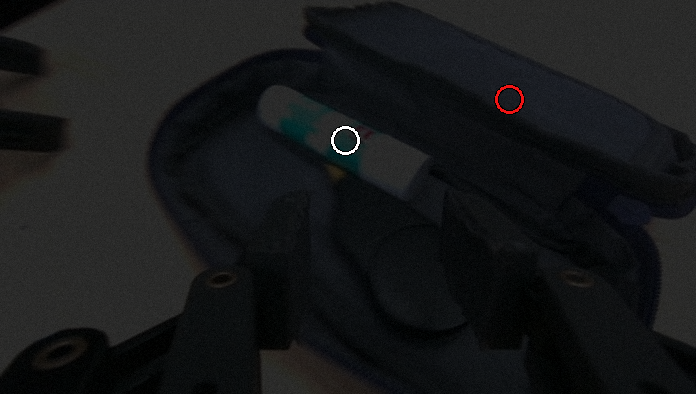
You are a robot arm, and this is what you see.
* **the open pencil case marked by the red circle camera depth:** 163 millimeters
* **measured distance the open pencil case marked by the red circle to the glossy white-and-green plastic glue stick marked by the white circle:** 79 millimeters
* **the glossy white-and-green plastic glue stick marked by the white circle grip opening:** 24 millimeters
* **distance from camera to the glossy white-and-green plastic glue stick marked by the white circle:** 178 millimeters
